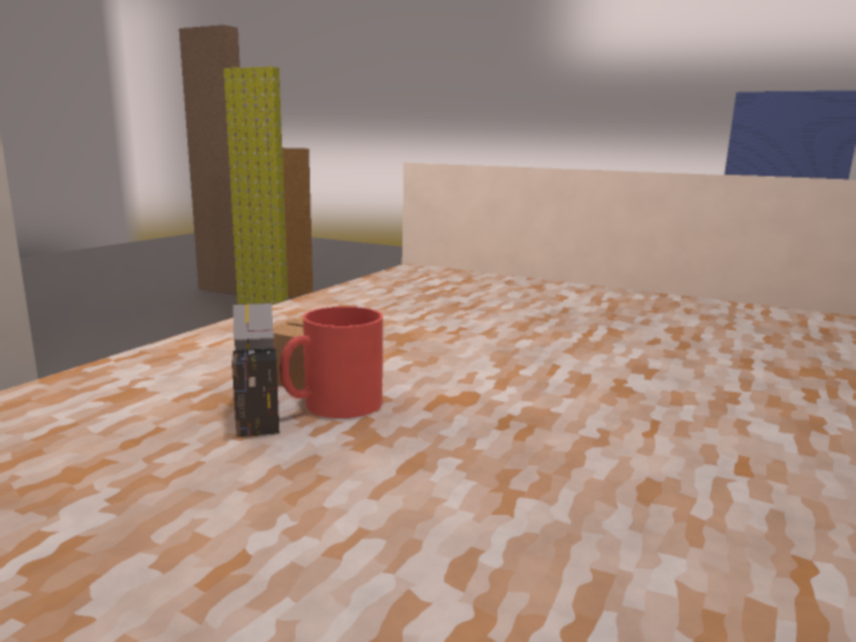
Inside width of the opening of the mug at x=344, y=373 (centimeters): 9 cm
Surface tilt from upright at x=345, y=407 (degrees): 0°
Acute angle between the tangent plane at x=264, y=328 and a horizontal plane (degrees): 35°
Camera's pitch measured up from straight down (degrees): 74°
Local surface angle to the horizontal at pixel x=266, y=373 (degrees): 90°
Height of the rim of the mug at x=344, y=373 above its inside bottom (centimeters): 10 cm
